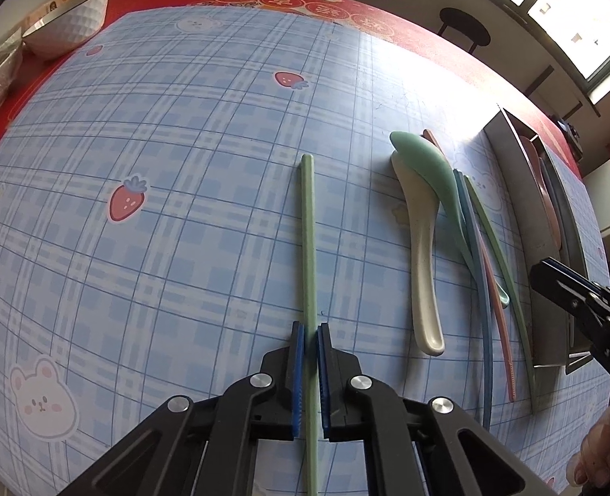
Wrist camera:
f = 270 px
Input: Depth check: which is nearer the camera, the surface at (294,58) or the surface at (507,400)? Reply in plain English.
Output: Weighing the surface at (294,58) against the surface at (507,400) for camera distance, the nearer is the surface at (507,400).
Input: How much distance lies between the surface at (294,58) and the surface at (166,317), point to point (meters)? Reply in plain English.
Output: distance from the surface at (294,58) to the surface at (166,317) is roughly 0.241 m
Input: How far away from the viewer does the surface at (166,317) sit (meters)? Reply in plain English.
Output: The camera is separated from the surface at (166,317) by 0.115 m.
Input: Tell me the distance from the viewpoint to the surface at (165,251). Give it in meters. Reply in plain English.
Output: The estimated depth of the surface at (165,251) from the camera is 0.126 m.
Input: How far off is the surface at (366,293) from whoever took this picture (meters)? Reply in plain English.
Output: The z-distance from the camera to the surface at (366,293) is 0.141 m.
